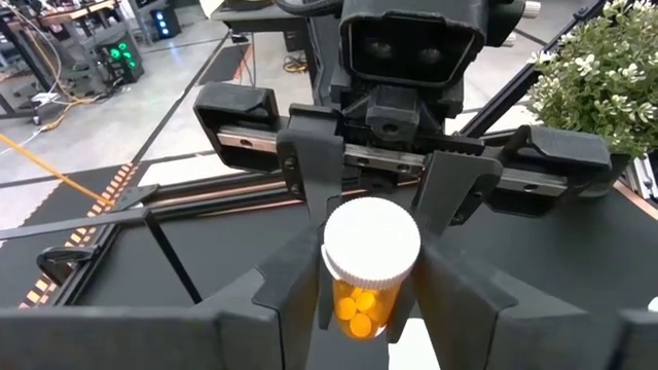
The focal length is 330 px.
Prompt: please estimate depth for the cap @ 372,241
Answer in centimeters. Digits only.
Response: 9.1

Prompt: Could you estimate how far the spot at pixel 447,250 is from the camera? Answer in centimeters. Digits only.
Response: 8.5

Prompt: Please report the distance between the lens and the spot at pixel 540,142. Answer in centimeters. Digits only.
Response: 13.7

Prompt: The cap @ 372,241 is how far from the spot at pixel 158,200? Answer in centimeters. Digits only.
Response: 53.9

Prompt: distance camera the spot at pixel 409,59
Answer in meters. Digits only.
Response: 0.131

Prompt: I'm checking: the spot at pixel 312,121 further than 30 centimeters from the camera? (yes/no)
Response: no

